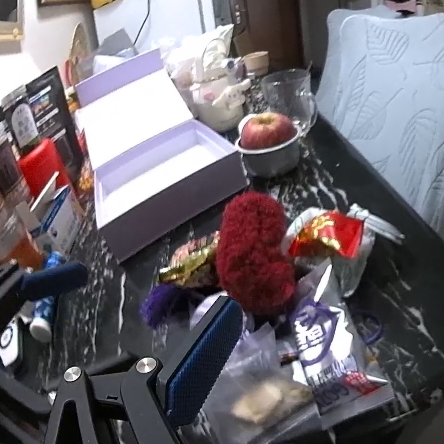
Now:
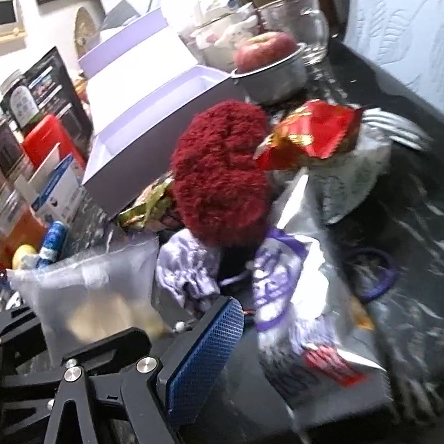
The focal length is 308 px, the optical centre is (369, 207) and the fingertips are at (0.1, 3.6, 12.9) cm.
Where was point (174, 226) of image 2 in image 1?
[209, 286]
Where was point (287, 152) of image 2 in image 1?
[312, 246]
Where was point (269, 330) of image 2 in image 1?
[314, 364]
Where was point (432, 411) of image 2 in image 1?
[409, 411]
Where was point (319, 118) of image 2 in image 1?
[340, 226]
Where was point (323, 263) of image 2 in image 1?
[348, 324]
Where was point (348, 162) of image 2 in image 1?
[354, 255]
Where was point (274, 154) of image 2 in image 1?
[300, 246]
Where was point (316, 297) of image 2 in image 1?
[344, 345]
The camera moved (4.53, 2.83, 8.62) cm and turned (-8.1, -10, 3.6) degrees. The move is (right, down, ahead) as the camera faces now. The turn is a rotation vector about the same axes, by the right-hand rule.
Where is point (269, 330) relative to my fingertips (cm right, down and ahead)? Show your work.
Same point in image 1: (314, 364)
Lens distortion: large, but it has little effect on this depth
With the camera's turn undone = (314, 364) rotated by (8.1, 10, -3.6) degrees = (378, 312)
Disparity in x = 378 - 269 = 109 px
Pixels from centre = 378 - 369 = 9 px
Depth = (focal length * move right - pixels from centre * move ahead) / disparity = (308 * 4.53 - 9 * 8.62) / 109 = (1395.24 - 77.58) / 109 = 1317.66 / 109 = 12.1 cm
Right of the camera ~ -4.3 cm
Down from the camera ~ 5.3 cm
Offset = (right, down, depth) - fingertips = (-4.3, 5.3, 12.1) - (0.1, 3.6, 12.9) = (-4.4, 1.7, -0.8) cm
Between the fingers? maybe
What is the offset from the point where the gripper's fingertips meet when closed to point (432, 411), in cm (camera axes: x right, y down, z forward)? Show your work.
Same point in image 1: (409, 411)
Lens distortion: too large to triangulate
Depth ~ 11.7 cm
Right of the camera ~ 2.9 cm
Down from the camera ~ 9.4 cm
Offset = (right, down, depth) - fingertips = (2.9, 9.4, 11.7) - (0.1, 3.6, 12.9) = (2.8, 5.8, -1.2) cm
Between the fingers? no
